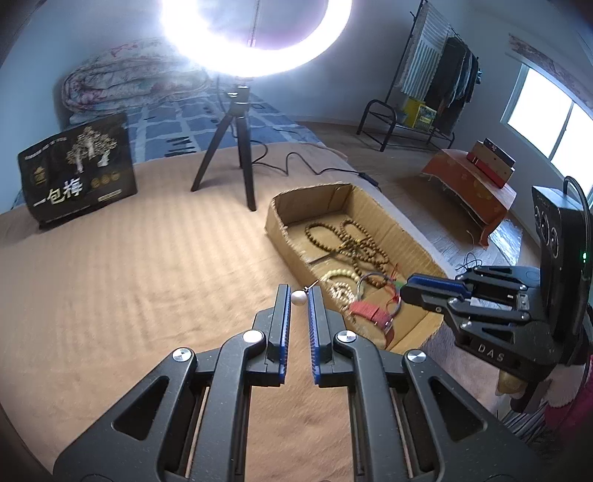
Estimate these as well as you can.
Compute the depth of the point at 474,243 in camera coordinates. I'd estimate 1.127 meters.
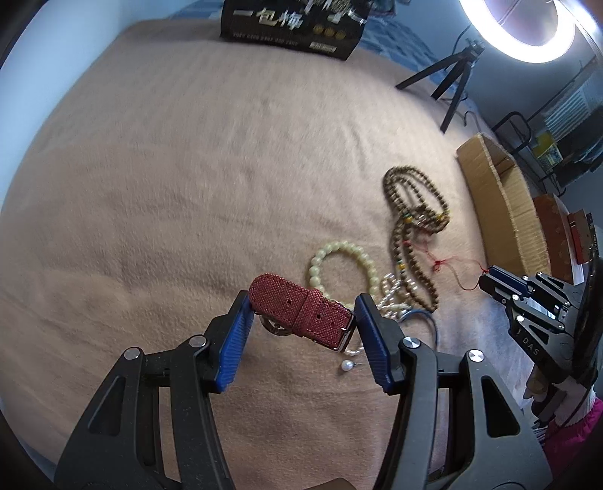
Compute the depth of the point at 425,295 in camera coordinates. I'd estimate 0.203 meters.
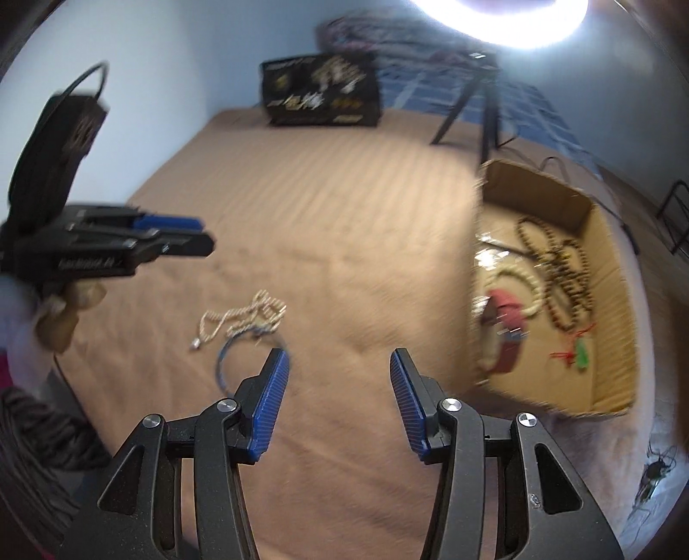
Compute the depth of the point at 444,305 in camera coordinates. I'd estimate 0.227 meters.
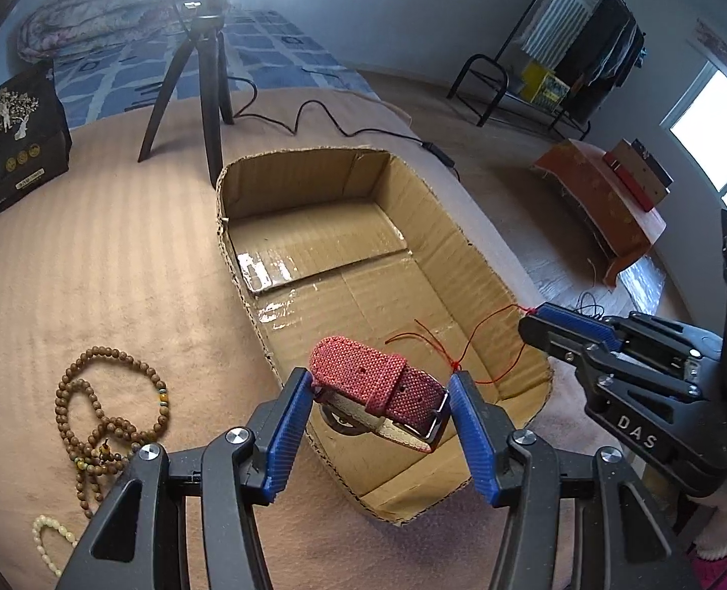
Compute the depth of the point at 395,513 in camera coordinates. I'd estimate 0.133 meters.
